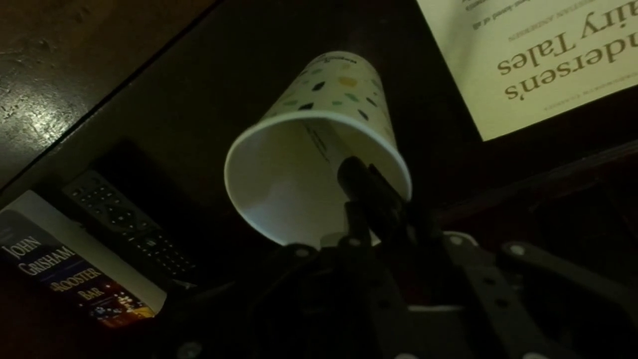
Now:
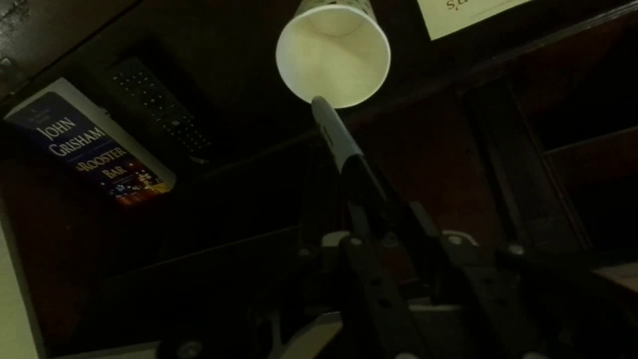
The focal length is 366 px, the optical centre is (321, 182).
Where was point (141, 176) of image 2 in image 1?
[121, 299]
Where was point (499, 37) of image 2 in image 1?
[590, 131]
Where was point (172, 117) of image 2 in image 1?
[146, 236]
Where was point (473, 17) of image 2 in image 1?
[549, 109]
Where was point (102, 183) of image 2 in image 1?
[81, 305]
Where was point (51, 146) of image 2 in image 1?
[20, 265]
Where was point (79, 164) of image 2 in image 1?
[52, 284]
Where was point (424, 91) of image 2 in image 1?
[477, 203]
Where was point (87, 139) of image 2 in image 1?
[57, 259]
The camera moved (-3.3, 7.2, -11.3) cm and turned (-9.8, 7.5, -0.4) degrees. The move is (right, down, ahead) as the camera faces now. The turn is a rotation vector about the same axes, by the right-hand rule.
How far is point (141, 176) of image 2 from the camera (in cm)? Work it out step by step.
Same point in image 1: (121, 299)
Lens distortion: small
Without the rotation = (121, 299) rotated by (9.8, -7.5, 0.4) degrees = (63, 238)
Parallax in x = 63 - 141 = -78 px
Pixels from centre = 63 - 321 = -258 px
Depth = (focal length * move right - pixels from centre * move ahead) / parallax = (366 * (-3.3) - (-258) * (-11.3)) / (-78) = (-1207.8 - 2915.4) / (-78) = -4123.2 / (-78) = 52.9 cm
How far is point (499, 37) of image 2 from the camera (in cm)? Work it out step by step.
Same point in image 1: (590, 131)
Lens distortion: small
Without the rotation = (590, 131) rotated by (9.8, -7.5, 0.4) degrees = (531, 74)
Parallax in y = 74 - 37 = 37 px
Pixels from centre = 74 - 182 = -108 px
Depth = (focal length * move down - pixels from centre * move ahead) / parallax = (366 * 7.2 - (-108) * (-11.3)) / 37 = (2635.2 - 1220.4) / 37 = 1414.8 / 37 = 38.2 cm
